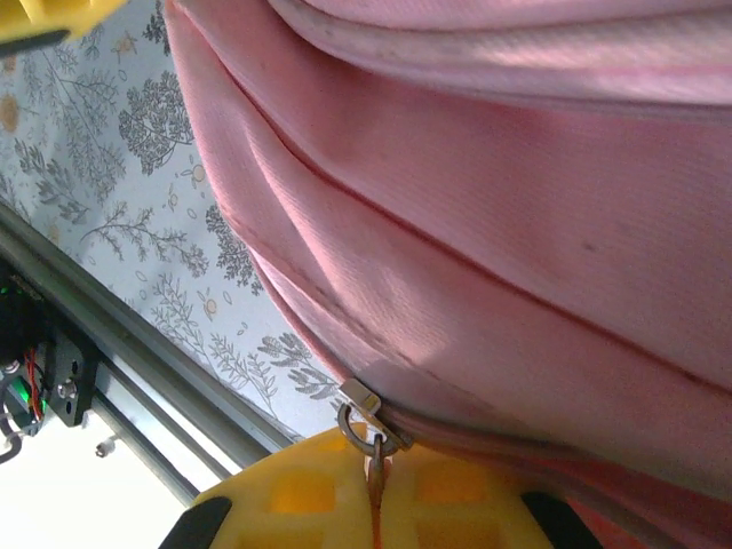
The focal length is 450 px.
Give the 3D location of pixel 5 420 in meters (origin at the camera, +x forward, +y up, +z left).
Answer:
(0.385, -0.127, 0.317)

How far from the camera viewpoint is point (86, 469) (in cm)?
33.9

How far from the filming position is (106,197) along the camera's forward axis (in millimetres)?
285

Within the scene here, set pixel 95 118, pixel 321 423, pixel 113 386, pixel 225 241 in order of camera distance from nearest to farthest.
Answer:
pixel 321 423 < pixel 225 241 < pixel 95 118 < pixel 113 386

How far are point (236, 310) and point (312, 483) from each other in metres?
0.175

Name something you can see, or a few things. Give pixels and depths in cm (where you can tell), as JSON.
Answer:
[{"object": "metal rail", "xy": [137, 343], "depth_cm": 29.4}, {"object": "zip slider", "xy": [364, 403]}, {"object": "bag", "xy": [480, 229]}]

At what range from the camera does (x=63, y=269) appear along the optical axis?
33.1 cm

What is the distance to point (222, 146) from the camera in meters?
0.109

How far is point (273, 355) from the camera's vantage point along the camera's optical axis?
22.4cm

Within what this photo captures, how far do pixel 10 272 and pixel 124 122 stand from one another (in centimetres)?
19.8

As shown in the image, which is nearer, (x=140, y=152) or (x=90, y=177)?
(x=140, y=152)

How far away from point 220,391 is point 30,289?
214mm

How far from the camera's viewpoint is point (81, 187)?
0.299 meters

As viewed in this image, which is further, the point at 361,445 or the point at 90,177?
the point at 90,177

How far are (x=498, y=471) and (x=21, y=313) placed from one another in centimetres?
38.7

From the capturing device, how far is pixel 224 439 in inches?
10.02

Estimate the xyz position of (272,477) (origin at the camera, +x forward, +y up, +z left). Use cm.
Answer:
(6.8, -3.1, 1.5)

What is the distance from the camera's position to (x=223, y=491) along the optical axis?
2.53 inches
